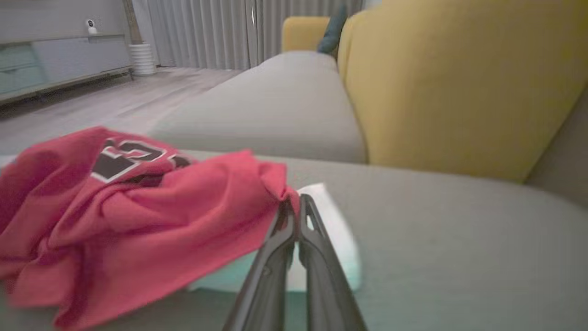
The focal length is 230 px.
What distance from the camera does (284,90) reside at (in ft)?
2.47

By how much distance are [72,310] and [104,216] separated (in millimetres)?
65

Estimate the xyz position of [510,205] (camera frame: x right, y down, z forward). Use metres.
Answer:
(0.269, 0.027, 0.273)

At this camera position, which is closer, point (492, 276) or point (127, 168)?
point (127, 168)

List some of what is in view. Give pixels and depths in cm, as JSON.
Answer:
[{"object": "garment", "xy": [138, 216], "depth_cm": 13.0}]

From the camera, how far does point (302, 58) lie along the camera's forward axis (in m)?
1.72

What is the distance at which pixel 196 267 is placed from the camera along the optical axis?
0.13 metres

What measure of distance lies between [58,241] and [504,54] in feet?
1.83

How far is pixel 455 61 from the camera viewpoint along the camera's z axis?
13.84 inches

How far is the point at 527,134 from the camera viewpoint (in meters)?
0.39

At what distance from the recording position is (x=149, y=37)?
3221mm

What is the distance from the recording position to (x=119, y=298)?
132mm

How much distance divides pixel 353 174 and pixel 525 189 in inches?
10.61

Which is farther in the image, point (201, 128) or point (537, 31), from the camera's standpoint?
point (201, 128)

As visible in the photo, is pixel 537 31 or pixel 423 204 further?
pixel 537 31

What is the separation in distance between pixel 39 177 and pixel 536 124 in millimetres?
651

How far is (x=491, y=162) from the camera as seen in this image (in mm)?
428

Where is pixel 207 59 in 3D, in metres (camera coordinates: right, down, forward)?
(-1.314, -1.894, 3.417)
